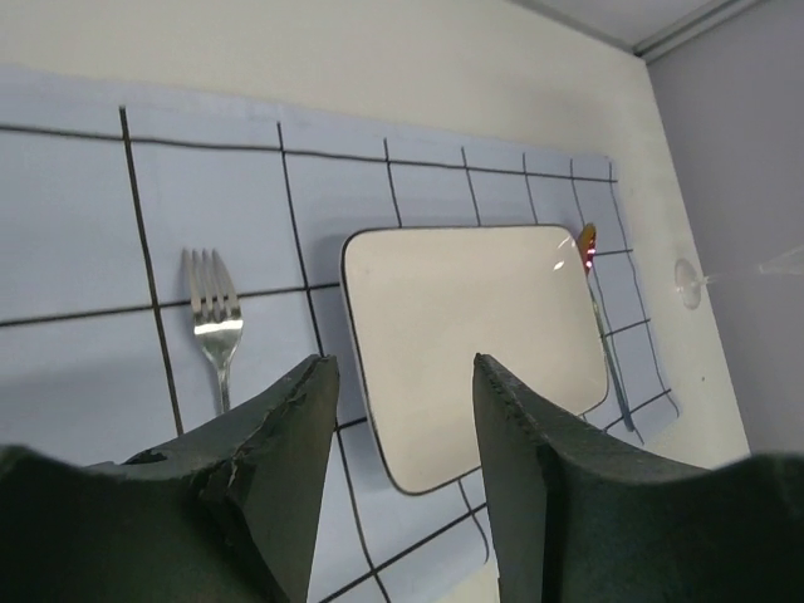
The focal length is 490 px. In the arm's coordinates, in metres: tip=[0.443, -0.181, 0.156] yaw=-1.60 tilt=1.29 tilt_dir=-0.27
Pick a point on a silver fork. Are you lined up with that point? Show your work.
Silver fork: at (214, 298)
Spot straight below the gripper: (237, 405)
Error right in the image ≈ -0.021 m
Error up in the image ≈ 0.049 m
Image right, in the arm's axes = (cos(yaw), sin(yaw)) = (cos(-1.60), sin(-1.60)) = (-0.029, -1.000)
Image up, in the arm's axes = (-sin(yaw), cos(yaw)) = (1.000, -0.029)
Move = error right * image right + error up * image up = -0.021 * (-0.029, -1.000) + 0.049 * (1.000, -0.029) = (0.050, 0.020) m
Target = tip + move = (0.443, -0.181) + (0.050, 0.020) = (0.493, -0.161) m
Distance to move = sqrt(0.050^2 + 0.020^2) = 0.054 m
Lined up (within 0.02 m)? 0.054 >= 0.02, so no
